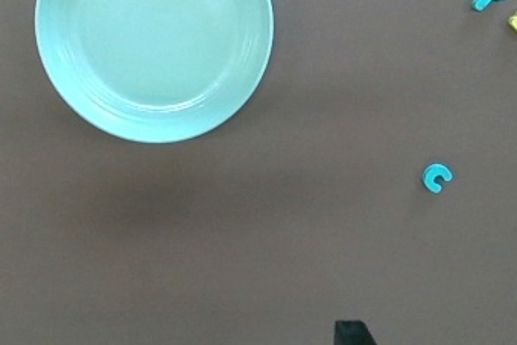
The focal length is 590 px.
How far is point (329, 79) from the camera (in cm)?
52.0
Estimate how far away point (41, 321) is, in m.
0.582
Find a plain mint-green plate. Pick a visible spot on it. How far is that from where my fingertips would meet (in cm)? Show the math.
Where the fingertips would meet: at (162, 334), depth: about 16.4 cm
Plain mint-green plate: at (152, 2), depth: about 50.3 cm
Ahead = object depth - fingertip depth = 50.3 - 16.4 = 33.9 cm
Right of the fingertips: about -2.9 cm
Down from the fingertips: about -15.5 cm
Straight-line distance = sqrt(ahead^2 + right^2 + down^2) = sqrt(33.9^2 + (-2.9)^2 + (-15.5)^2) = 37.4 cm
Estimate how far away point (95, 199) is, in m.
0.550
